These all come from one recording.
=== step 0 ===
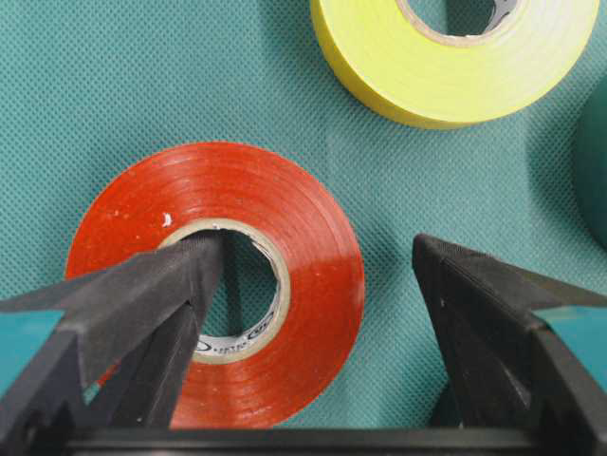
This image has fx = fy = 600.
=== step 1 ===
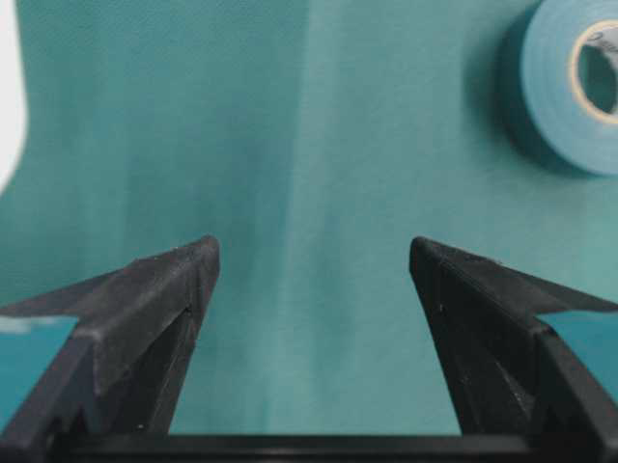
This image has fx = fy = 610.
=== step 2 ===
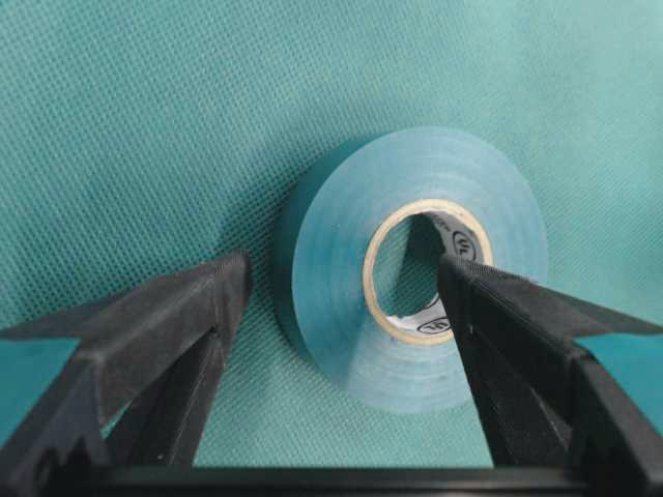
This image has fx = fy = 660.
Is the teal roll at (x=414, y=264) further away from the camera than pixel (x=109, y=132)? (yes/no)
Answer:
Yes
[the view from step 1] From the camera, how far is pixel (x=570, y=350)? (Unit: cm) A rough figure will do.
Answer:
9
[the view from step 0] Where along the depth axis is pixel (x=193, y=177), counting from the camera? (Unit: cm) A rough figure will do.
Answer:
15
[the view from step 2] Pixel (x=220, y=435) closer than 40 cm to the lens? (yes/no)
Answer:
Yes
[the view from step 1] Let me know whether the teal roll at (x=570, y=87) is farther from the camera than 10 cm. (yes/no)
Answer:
Yes
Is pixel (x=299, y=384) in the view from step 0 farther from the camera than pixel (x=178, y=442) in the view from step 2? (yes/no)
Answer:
Yes
